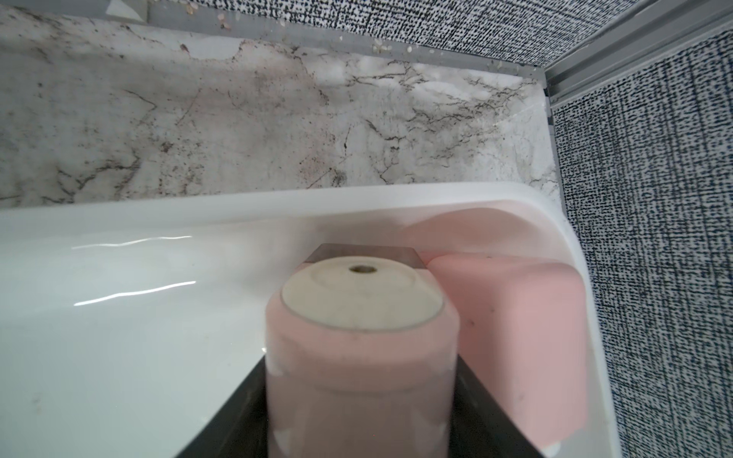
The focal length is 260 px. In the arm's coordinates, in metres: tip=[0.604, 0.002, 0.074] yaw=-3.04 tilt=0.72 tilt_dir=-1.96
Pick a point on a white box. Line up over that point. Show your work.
White box: pixel (118, 317)
Where the gripper would land: (319, 331)
Offset right in the image ≈ -0.093 m
Offset up in the image ≈ 0.012 m
Image right, in the arm's axes = (cos(yaw), sin(yaw)) = (cos(-3.04), sin(-3.04)) = (-0.995, -0.101)
Image up, in the arm's axes = (-sin(yaw), cos(yaw)) = (0.101, -0.995)
Move = offset right * image right + offset up * image up = -0.093 * (-0.995, -0.101) + 0.012 * (0.101, -0.995) = (0.094, -0.003) m
New position = tip + move = (0.604, 0.002) + (0.094, -0.003) = (0.698, -0.001) m
Distance to move = sqrt(0.094^2 + (-0.003)^2) = 0.094 m
Lined up already (within 0.02 m)? 0.094 >= 0.02, so no
